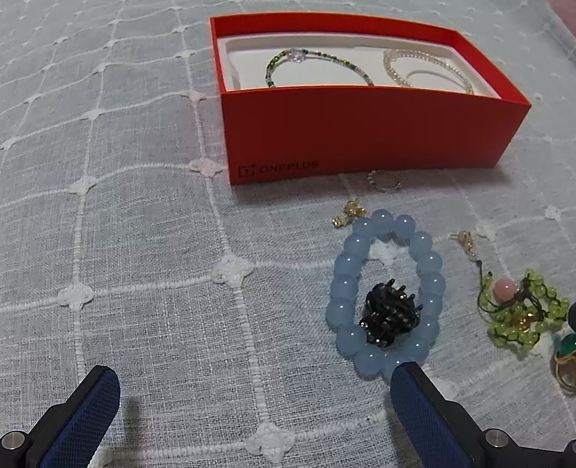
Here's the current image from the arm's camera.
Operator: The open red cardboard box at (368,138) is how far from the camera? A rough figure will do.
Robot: 16 cm
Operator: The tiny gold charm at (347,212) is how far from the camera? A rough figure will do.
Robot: 17 cm
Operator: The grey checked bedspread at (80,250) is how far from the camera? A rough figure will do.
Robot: 14 cm
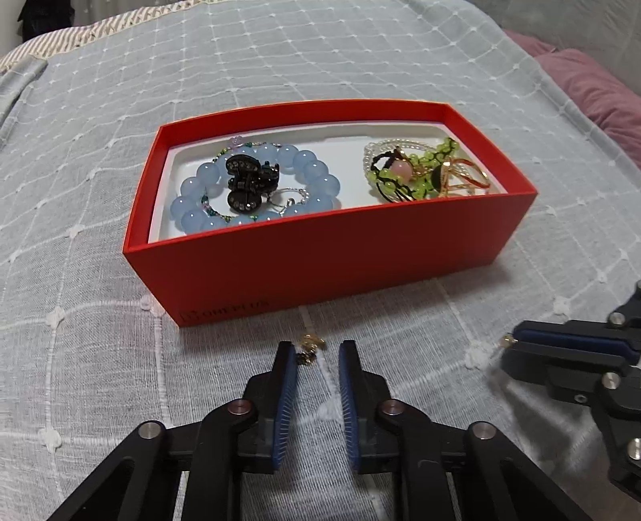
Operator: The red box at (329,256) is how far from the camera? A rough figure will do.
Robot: 11 cm
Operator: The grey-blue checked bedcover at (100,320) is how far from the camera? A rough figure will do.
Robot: 12 cm
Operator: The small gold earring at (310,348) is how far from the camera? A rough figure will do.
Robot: 12 cm
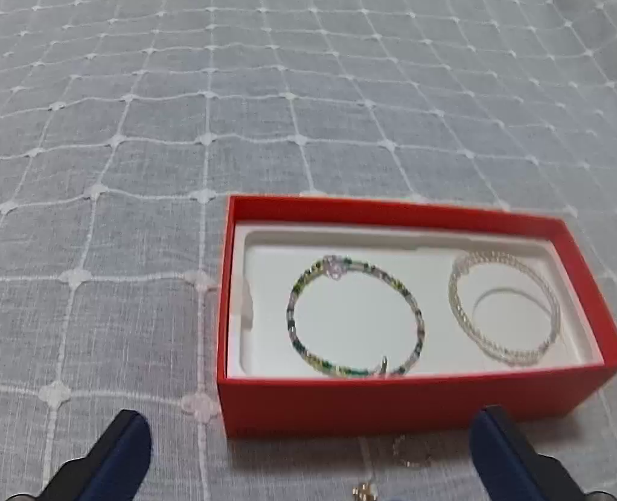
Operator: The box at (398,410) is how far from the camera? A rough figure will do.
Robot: 16 cm
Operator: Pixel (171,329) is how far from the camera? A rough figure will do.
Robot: 21 cm
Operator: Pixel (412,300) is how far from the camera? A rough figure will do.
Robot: 19 cm
